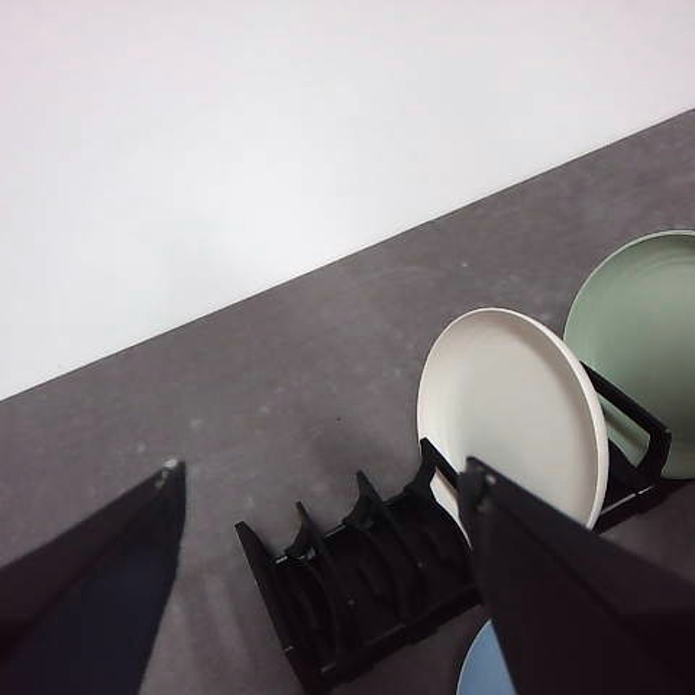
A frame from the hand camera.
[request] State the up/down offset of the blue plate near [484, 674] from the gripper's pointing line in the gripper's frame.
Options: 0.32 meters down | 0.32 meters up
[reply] 0.32 meters down
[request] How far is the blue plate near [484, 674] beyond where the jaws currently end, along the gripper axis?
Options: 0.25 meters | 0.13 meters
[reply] 0.25 meters
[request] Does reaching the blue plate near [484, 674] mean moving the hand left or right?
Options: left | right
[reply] right
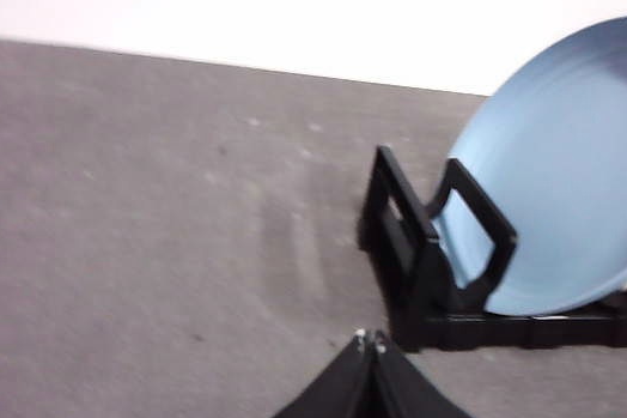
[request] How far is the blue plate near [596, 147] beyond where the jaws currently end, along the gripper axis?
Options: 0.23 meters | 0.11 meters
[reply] 0.23 meters
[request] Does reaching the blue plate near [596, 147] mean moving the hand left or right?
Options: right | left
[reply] right
